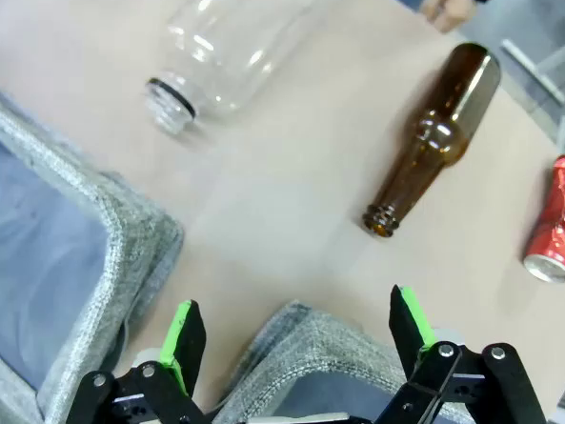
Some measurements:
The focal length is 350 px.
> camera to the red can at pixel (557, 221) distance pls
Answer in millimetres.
252 millimetres
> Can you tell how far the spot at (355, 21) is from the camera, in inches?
11.2 inches
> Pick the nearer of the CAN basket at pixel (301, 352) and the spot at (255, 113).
The CAN basket at pixel (301, 352)
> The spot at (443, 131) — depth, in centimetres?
23.0 centimetres
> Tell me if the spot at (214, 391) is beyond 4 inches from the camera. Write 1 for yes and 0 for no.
1
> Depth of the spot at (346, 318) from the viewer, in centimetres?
25.1 centimetres
